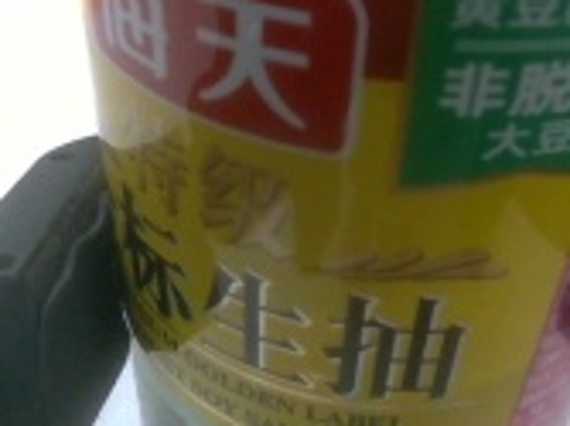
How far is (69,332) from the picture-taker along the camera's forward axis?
7.4cm

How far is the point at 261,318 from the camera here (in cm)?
5.5

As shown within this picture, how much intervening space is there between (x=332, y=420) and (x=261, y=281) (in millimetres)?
15

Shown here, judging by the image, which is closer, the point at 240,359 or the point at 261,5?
the point at 261,5

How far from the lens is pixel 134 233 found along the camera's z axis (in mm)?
61

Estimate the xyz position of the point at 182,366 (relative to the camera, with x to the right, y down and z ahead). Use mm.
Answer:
(-9, 13, 66)

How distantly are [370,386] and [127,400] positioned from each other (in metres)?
0.118

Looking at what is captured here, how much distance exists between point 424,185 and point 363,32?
1.1cm

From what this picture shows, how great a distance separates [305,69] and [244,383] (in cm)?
3.0

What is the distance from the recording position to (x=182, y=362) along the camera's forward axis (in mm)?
65

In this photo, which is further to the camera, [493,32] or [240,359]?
[240,359]

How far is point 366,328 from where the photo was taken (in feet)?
0.173

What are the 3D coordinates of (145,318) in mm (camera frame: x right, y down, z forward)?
(-13, 9, 68)

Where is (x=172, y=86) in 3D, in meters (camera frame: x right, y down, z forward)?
(-0.007, -0.008, 0.046)

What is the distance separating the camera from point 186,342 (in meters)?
0.063

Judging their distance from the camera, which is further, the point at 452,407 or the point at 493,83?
the point at 452,407

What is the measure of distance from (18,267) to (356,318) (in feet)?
0.106

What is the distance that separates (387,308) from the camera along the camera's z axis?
51 mm

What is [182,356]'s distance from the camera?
65 mm

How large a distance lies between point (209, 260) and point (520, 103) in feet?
0.081

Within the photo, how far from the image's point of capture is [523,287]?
0.170 feet
